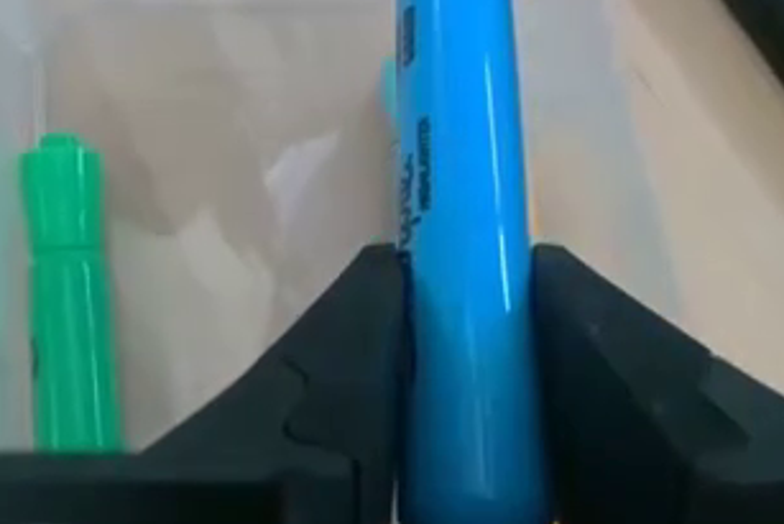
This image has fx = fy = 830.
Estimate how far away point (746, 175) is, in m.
0.26
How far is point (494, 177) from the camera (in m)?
0.10
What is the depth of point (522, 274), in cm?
9.7
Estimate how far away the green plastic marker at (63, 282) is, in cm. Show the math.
Physical size ≈ 1.6 cm
Endpoints: (30, 285), (109, 280)
Size in the image = sqrt((109 - 30)^2 + (285 - 280)^2) = 79 px
Distance from the camera = focal length * physical size / size in the image = 830 * 1.6 / 79 = 16.8 cm
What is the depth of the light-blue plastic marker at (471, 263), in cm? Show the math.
Physical size ≈ 1.5 cm
Endpoints: (403, 265), (531, 262)
Size in the image = sqrt((531 - 403)^2 + (265 - 262)^2) = 128 px
Distance from the camera = focal length * physical size / size in the image = 830 * 1.5 / 128 = 9.7 cm
